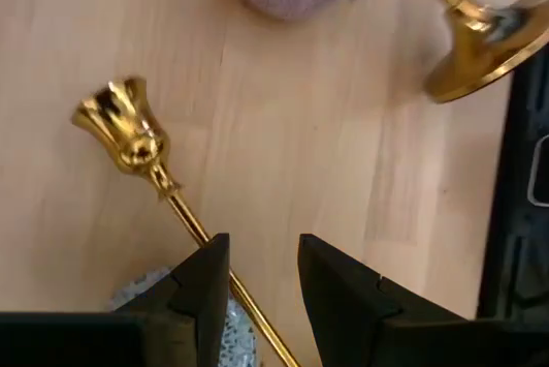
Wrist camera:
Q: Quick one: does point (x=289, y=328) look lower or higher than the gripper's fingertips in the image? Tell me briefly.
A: In the image, point (x=289, y=328) appears lower than the gripper's fingertips.
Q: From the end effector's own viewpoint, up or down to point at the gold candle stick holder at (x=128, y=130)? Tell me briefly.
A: Up in the wrist-cam view.
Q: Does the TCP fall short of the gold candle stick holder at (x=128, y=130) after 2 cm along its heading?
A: Yes.
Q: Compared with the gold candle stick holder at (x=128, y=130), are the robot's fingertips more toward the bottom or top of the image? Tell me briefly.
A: The robot's fingertips are closer to the bottom edge than the gold candle stick holder at (x=128, y=130).
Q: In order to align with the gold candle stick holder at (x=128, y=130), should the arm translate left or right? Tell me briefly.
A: left
